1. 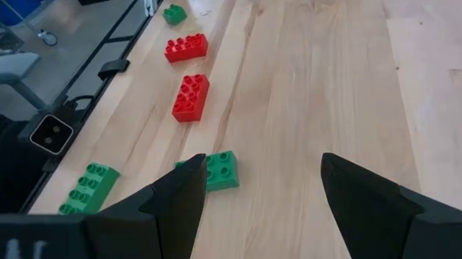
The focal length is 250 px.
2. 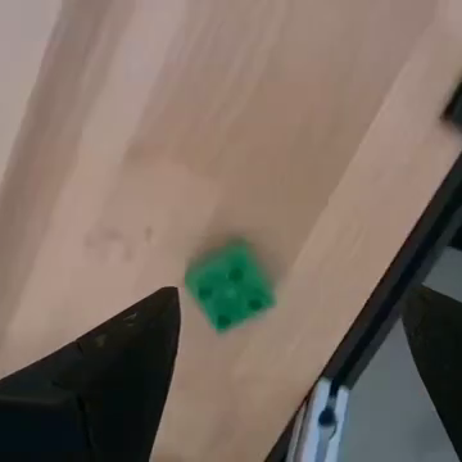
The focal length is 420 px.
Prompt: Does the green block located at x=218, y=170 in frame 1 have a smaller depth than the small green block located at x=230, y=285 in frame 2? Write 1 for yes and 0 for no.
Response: 0

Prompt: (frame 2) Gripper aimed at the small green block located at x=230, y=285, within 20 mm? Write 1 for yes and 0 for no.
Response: 0

